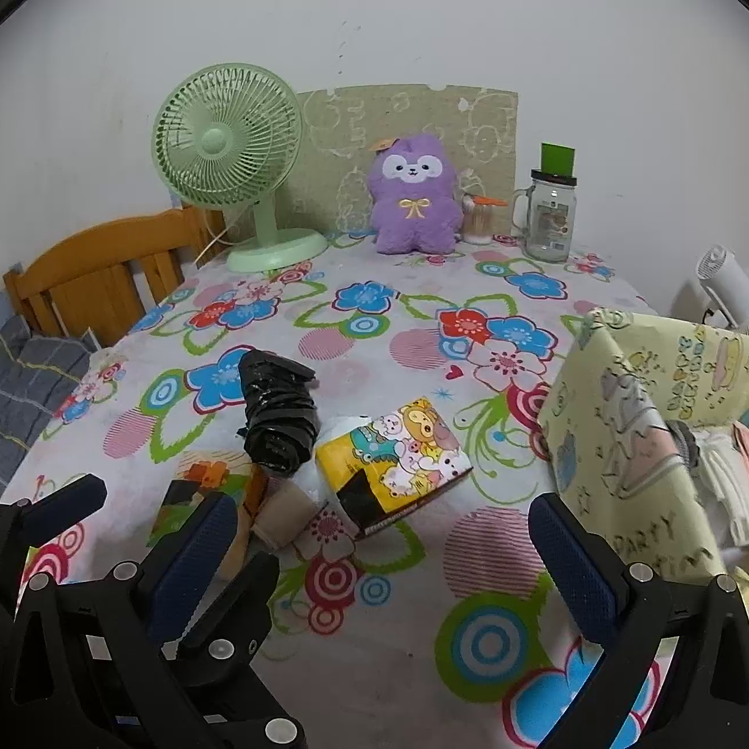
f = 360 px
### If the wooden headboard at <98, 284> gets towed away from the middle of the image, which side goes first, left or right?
left

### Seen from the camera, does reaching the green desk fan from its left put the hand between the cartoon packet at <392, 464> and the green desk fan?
no

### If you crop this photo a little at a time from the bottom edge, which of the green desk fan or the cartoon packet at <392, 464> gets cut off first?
the cartoon packet

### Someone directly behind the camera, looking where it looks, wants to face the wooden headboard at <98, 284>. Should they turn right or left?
left

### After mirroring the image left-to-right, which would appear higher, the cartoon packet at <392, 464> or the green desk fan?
the green desk fan

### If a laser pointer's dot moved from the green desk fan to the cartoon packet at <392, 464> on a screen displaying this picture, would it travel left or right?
right

